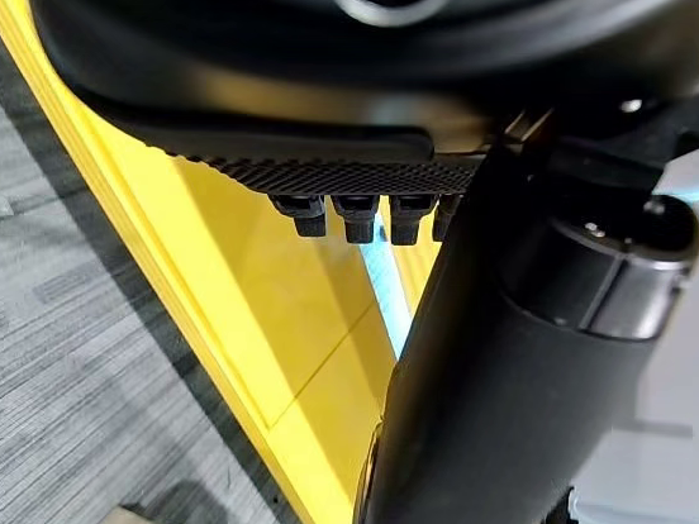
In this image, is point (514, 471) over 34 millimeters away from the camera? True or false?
true

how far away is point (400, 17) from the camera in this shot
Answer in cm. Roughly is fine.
4

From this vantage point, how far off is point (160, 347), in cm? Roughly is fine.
75

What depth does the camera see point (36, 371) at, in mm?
602

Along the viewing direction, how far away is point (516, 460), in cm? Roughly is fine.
7

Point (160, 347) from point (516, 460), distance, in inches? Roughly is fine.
31

